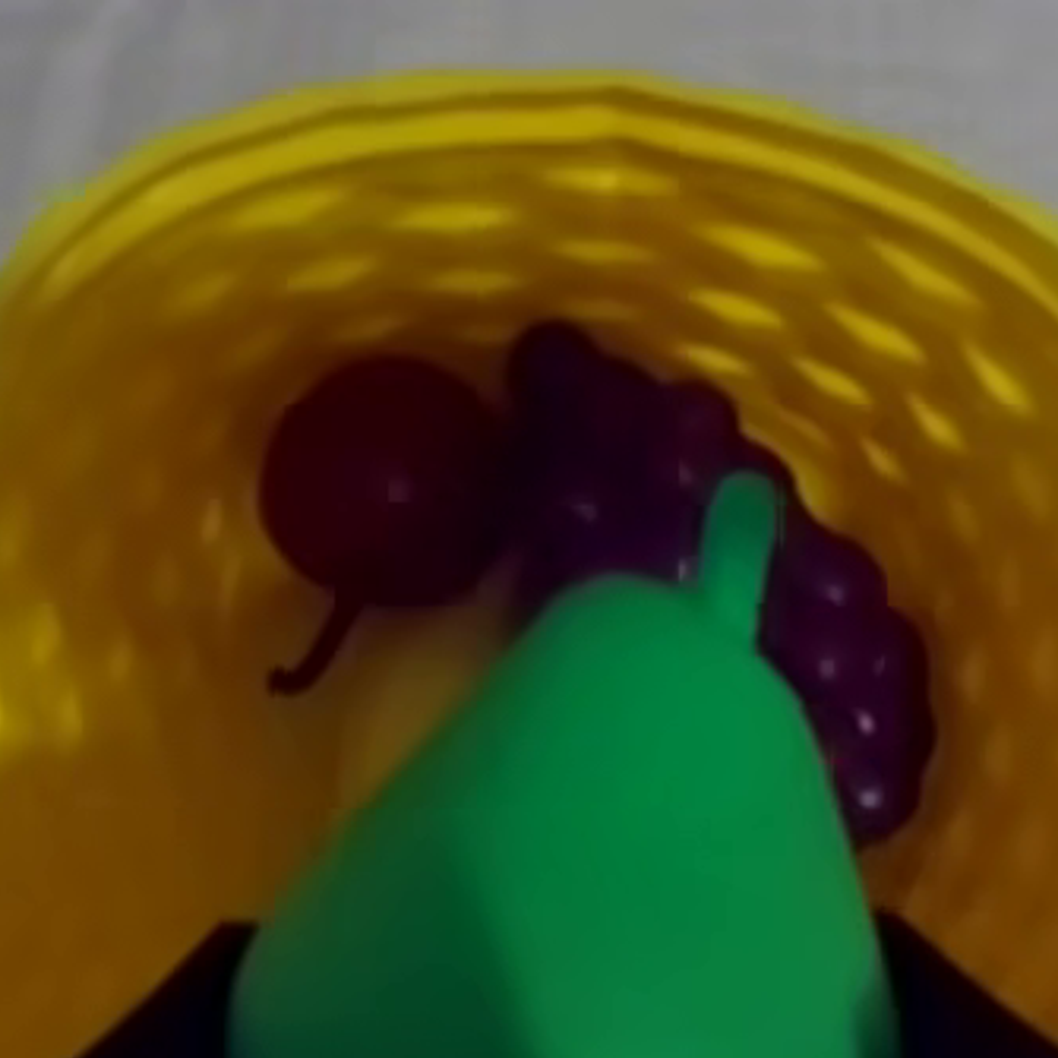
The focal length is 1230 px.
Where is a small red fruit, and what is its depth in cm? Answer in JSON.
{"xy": [377, 475], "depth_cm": 24.0}
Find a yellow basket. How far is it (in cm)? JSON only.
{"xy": [99, 380], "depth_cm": 20.6}
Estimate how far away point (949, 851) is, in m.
0.224
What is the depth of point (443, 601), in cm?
25.6
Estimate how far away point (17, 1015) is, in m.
0.191
